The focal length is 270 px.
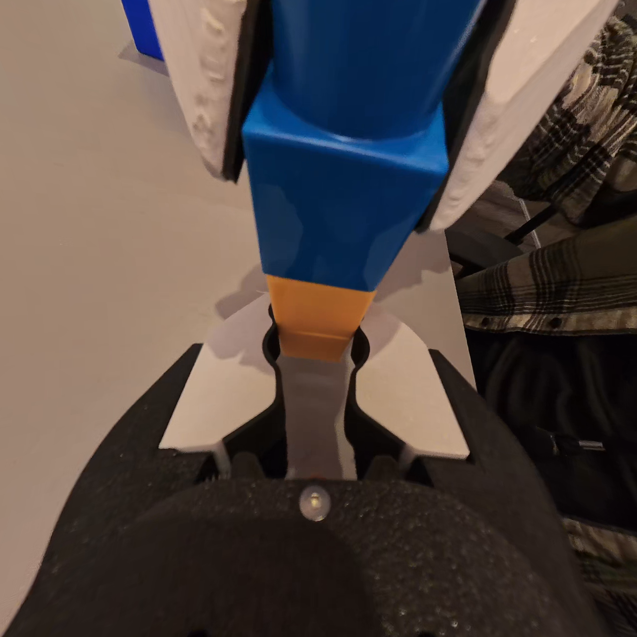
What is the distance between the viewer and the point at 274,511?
48 mm

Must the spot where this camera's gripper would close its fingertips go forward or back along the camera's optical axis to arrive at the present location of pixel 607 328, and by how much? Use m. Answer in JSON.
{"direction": "forward", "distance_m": 0.107}

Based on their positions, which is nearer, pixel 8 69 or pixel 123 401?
pixel 123 401

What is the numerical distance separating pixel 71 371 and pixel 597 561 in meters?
0.405

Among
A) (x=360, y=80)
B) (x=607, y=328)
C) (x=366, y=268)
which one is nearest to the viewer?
(x=360, y=80)

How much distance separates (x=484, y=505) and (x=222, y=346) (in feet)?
0.265

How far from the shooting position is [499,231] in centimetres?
176.0

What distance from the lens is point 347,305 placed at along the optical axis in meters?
0.083

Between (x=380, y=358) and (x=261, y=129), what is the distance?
70 mm

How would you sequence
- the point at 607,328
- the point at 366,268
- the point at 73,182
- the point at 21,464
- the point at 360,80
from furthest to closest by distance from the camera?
1. the point at 607,328
2. the point at 73,182
3. the point at 21,464
4. the point at 366,268
5. the point at 360,80

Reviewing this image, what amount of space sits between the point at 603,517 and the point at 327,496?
0.311 meters

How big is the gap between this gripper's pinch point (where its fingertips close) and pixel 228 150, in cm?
10.1

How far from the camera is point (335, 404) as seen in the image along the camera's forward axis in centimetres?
21.3

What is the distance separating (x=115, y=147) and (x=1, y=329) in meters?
0.192

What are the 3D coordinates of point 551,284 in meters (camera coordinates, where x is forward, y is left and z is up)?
(0.308, -0.269, 0.039)

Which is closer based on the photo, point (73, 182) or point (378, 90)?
point (378, 90)

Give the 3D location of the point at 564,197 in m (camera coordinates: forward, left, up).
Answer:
(0.314, -0.288, 0.142)

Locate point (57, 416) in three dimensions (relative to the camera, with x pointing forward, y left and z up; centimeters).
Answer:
(16.1, 15.7, -5.9)

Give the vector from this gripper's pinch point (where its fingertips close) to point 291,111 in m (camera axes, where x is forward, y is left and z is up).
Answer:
(-0.103, 0.003, 0.022)

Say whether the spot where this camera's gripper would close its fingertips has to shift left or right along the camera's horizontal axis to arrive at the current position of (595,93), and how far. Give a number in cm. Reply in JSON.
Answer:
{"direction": "right", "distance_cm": 25.7}

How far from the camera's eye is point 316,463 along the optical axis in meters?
0.191

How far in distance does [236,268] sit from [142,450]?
0.643 feet

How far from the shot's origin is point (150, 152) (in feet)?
0.873

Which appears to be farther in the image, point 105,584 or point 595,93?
point 595,93

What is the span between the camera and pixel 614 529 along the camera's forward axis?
0.663 feet

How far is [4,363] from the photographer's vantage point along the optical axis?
0.539ft

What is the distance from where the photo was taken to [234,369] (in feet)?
0.270
